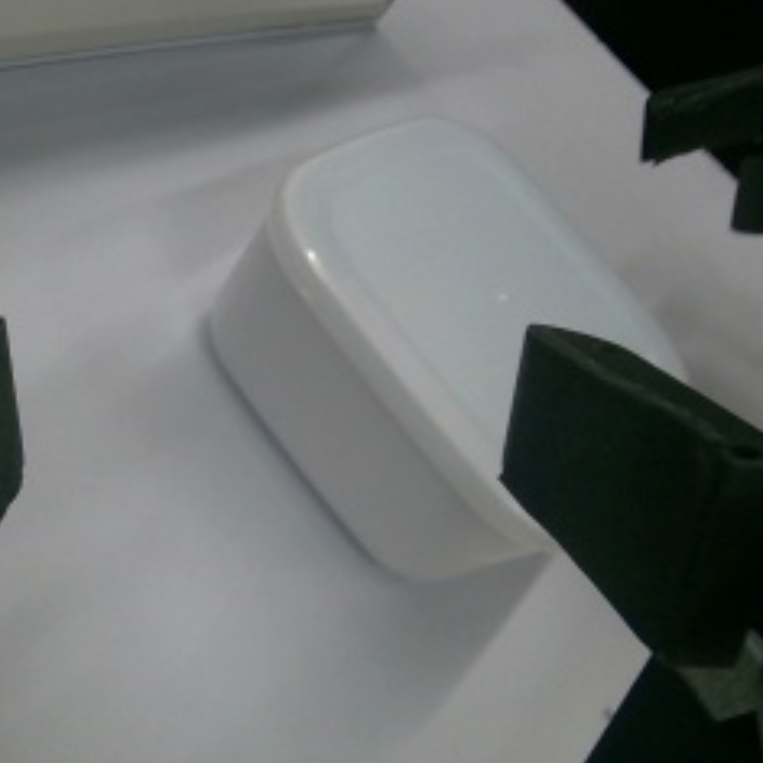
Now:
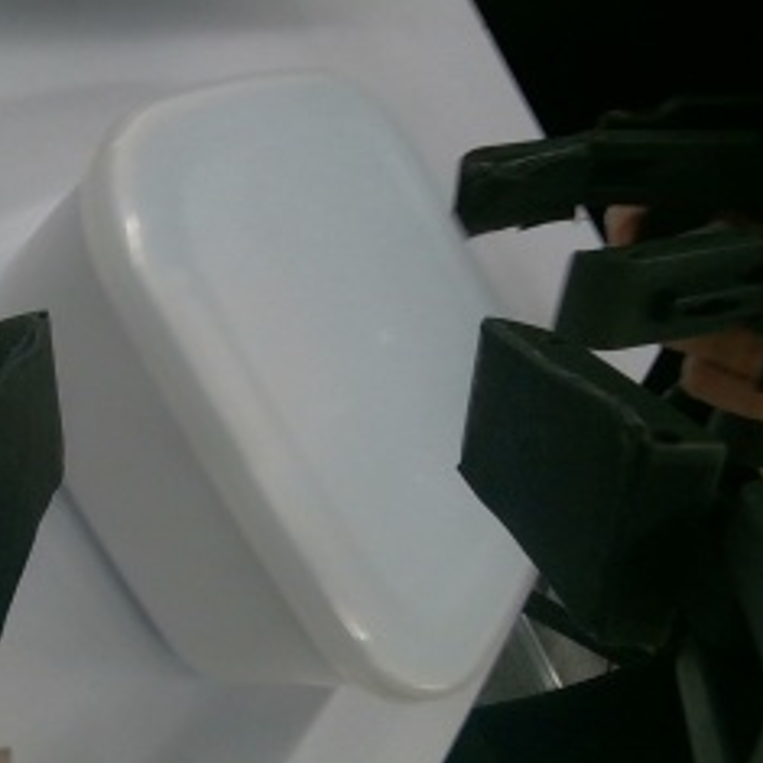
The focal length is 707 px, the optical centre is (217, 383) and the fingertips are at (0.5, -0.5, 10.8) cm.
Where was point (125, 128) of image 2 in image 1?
[290, 179]
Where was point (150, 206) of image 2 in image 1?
[317, 230]
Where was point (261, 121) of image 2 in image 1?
[390, 162]
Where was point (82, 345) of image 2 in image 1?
[281, 333]
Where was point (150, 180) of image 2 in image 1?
[316, 213]
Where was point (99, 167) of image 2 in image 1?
[276, 210]
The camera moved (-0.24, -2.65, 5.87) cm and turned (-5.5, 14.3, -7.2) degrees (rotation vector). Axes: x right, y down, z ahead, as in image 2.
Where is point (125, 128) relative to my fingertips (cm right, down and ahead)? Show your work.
In image 1: (290, 179)
Lens distortion: small, but the parallax is too slight for a reliable depth
Estimated depth ≈ 11.9 cm
Right of the camera = (x − centre x) × depth / focal length = (125 − 217) × 11.9 / 707 = -1.5 cm
Down from the camera = (y − centre y) × depth / focal length = (128 − 383) × 11.9 / 707 = -4.3 cm
From the fingertips = (right, down, depth) − fingertips = (-1.5, -4.3, 11.9) − (0.5, -0.5, 10.8) = (-2.0, -3.8, 1.1) cm
Between the fingers? no
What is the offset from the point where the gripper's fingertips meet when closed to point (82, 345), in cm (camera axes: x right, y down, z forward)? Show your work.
In image 1: (281, 333)
Lens distortion: small
With the camera's turn undone = (281, 333) rotated by (5.5, -14.3, 7.2) degrees = (114, 261)
Parallax in y = 261 − 345 = -84 px
Pixels from centre = 261 − 383 = -122 px
Depth = (focal length × move down − pixels from centre × move ahead) / parallax = (707 × (-2.65) − (-122) × 5.87) / (-84) = (-1873.55 − (-716.14)) / (-84) = -1157.41 / (-84) = 13.8 cm
Right of the camera = (x − centre x) × depth / focal length = (82 − 217) × 13.8 / 707 = -2.6 cm
Down from the camera = (y − centre y) × depth / focal length = (345 − 383) × 13.8 / 707 = -0.7 cm
From the fingertips = (right, down, depth) − fingertips = (-2.6, -0.7, 13.8) − (0.5, -0.5, 10.8) = (-3.1, -0.2, 3.0) cm
Between the fingers? no
